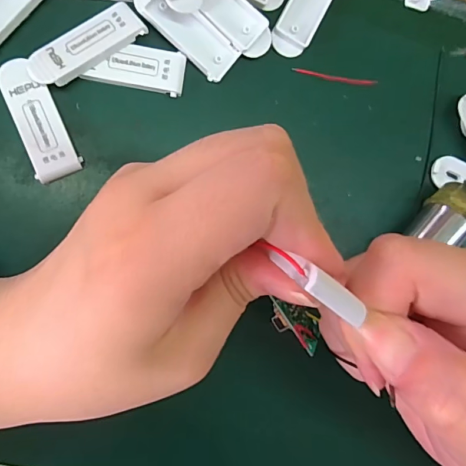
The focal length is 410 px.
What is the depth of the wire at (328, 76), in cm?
21.7
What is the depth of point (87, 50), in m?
0.189
